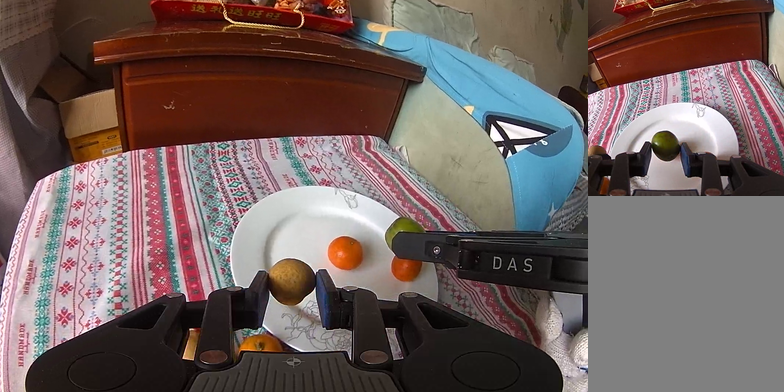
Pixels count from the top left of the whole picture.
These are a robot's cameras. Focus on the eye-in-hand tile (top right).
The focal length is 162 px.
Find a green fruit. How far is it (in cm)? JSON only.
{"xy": [665, 148], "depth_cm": 14.0}
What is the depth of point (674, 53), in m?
0.366
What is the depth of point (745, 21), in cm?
28.4
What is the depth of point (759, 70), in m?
0.323
